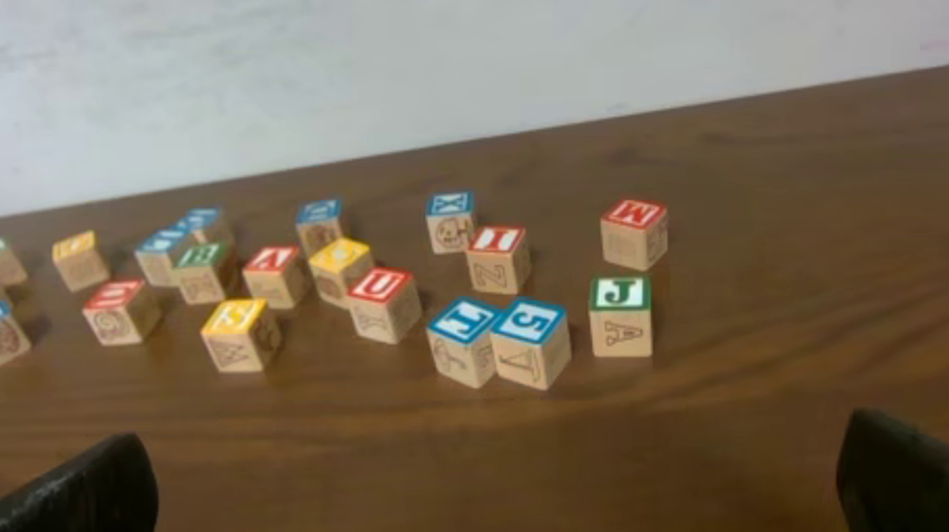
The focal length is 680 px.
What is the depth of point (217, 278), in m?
0.450
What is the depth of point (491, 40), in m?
0.579
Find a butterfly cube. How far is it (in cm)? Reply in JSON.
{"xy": [459, 326], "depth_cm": 34.4}
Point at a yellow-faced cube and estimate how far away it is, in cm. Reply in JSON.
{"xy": [242, 336], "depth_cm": 37.5}
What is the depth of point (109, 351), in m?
0.432
